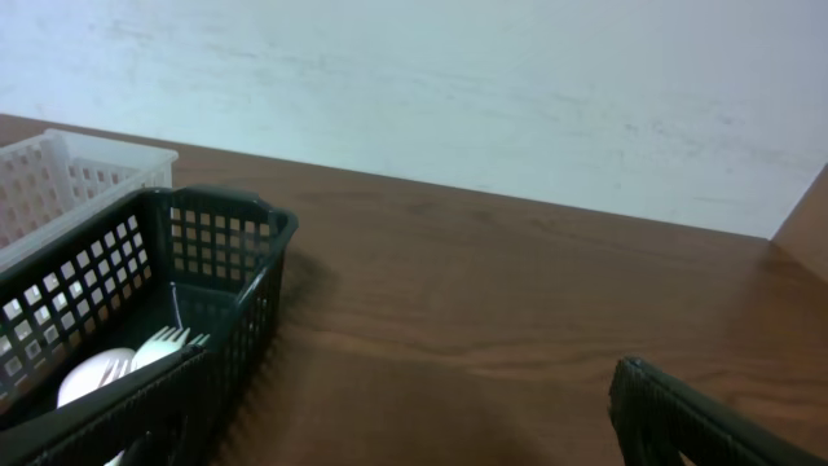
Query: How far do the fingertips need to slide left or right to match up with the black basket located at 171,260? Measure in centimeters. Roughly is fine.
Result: left 20 cm
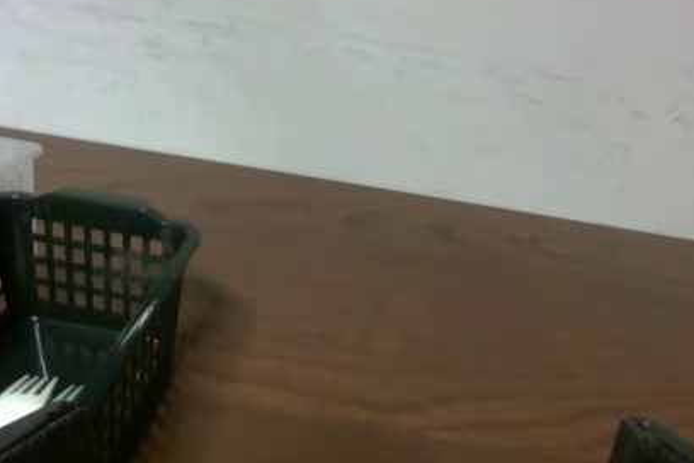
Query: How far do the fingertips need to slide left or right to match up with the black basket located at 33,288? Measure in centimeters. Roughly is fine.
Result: left 20 cm
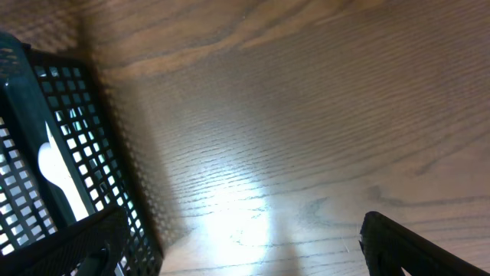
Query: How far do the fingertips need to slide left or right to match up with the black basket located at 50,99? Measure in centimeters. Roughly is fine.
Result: left 15 cm
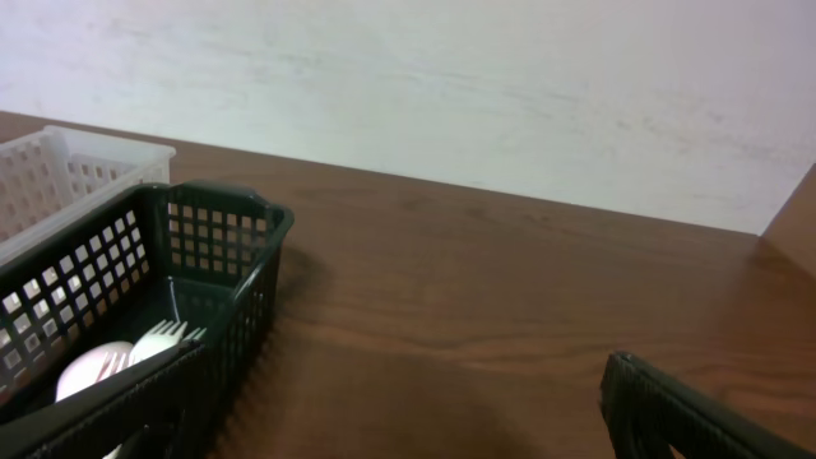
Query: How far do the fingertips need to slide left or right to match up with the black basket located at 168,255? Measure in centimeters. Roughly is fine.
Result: left 20 cm
